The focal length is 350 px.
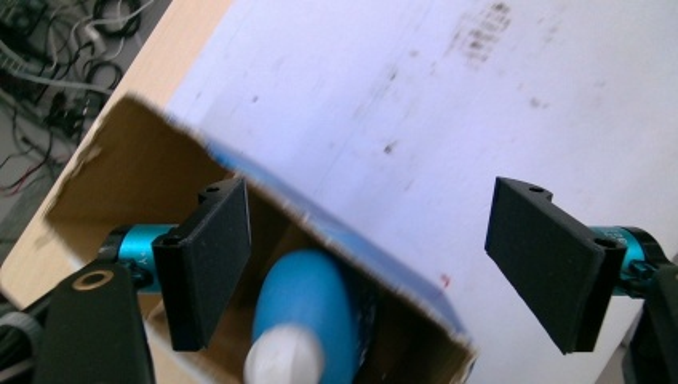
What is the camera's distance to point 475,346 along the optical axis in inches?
12.27

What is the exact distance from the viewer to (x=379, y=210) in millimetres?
341

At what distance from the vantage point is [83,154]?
21.3 cm

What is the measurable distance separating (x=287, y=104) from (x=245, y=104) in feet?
0.157

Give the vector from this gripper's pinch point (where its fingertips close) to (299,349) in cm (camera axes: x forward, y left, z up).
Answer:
(4.2, 2.7, -6.3)

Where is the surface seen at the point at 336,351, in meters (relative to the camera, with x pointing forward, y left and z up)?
(0.172, 0.001, -0.079)

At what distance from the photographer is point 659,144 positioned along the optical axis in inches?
12.05

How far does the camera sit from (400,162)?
34.3 cm

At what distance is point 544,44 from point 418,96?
0.424 feet

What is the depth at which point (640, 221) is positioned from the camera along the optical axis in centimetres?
30.1

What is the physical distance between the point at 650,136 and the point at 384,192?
0.791 ft

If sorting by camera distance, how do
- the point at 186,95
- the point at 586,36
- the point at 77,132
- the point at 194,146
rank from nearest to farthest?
the point at 194,146, the point at 586,36, the point at 186,95, the point at 77,132

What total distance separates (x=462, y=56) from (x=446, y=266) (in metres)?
0.207

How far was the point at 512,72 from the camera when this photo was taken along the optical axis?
33.5 centimetres

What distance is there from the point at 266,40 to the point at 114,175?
225 mm

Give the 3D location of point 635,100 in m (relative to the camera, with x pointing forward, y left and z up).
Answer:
(0.314, -0.270, 0.084)

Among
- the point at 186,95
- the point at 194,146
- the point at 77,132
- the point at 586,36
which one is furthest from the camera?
the point at 77,132

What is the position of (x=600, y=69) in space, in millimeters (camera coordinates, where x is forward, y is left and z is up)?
(322, -244, 115)

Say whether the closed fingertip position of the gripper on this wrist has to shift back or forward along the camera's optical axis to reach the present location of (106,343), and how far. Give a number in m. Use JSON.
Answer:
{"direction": "back", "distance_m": 0.064}

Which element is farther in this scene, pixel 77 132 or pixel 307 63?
pixel 77 132

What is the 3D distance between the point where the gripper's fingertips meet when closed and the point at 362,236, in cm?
22.9

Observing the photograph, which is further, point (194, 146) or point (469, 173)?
point (469, 173)

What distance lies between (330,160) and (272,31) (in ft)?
0.537

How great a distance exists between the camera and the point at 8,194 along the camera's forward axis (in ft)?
4.075

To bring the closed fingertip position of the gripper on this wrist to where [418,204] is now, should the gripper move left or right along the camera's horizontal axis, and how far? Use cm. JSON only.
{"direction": "right", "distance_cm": 6.6}

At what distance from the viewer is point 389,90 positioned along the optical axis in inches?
13.93

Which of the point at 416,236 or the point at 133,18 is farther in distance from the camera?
the point at 133,18
